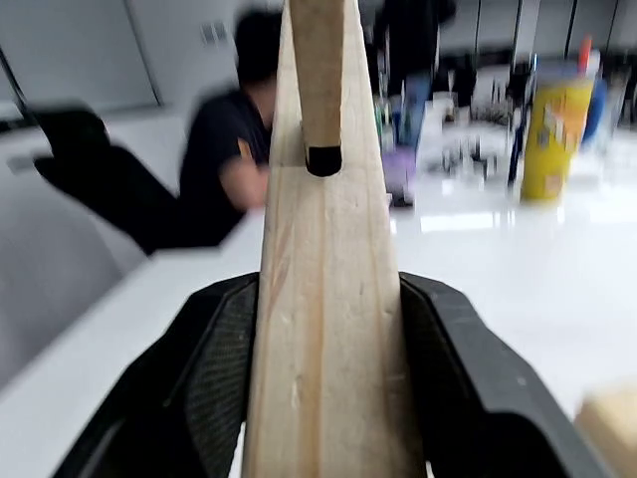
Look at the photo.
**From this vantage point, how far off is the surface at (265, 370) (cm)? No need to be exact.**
8

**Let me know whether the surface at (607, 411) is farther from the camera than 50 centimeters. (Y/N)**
N.

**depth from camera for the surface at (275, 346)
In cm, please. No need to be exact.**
8

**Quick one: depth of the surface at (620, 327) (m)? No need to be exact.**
0.29

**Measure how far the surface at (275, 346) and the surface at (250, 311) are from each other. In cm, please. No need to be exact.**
1

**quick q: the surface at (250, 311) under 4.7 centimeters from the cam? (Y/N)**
N.

